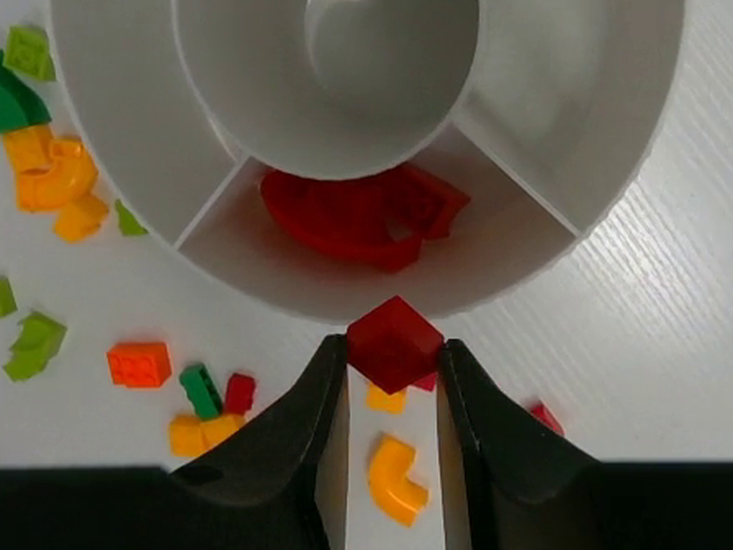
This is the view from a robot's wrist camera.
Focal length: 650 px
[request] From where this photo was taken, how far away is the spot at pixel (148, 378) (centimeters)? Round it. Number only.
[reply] 28
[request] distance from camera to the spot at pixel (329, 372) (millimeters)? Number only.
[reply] 118
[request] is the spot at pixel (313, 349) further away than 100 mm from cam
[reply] yes
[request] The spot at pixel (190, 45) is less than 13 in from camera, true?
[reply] yes
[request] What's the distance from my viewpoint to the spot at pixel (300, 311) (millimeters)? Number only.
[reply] 172
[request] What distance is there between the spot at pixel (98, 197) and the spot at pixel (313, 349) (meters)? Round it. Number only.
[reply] 0.11
